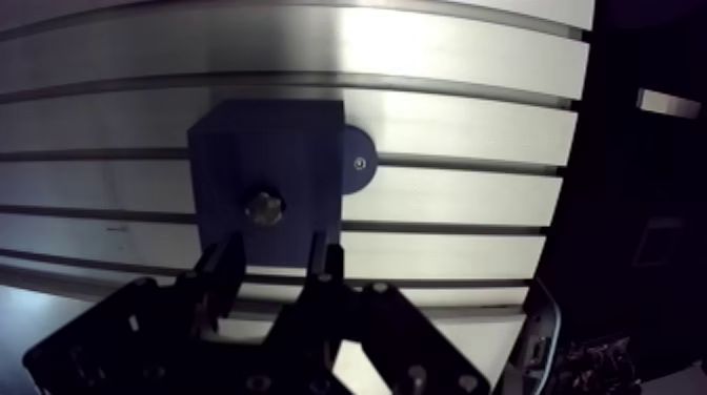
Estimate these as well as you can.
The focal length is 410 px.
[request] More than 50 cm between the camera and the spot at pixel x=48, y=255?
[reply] no
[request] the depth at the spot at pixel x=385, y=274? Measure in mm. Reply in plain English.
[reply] The spot at pixel x=385, y=274 lies at roughly 300 mm from the camera.
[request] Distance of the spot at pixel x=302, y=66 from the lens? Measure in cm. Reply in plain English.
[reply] Seen from the camera, the spot at pixel x=302, y=66 lies at a depth of 23.0 cm.
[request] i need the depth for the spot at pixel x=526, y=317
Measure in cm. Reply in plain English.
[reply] The camera is separated from the spot at pixel x=526, y=317 by 32.6 cm.
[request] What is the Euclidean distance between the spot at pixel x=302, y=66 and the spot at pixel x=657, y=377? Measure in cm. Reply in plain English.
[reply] The spot at pixel x=302, y=66 and the spot at pixel x=657, y=377 sit about 296.7 cm from each other.
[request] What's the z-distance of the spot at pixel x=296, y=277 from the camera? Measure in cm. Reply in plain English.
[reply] The range from the camera to the spot at pixel x=296, y=277 is 30.9 cm.
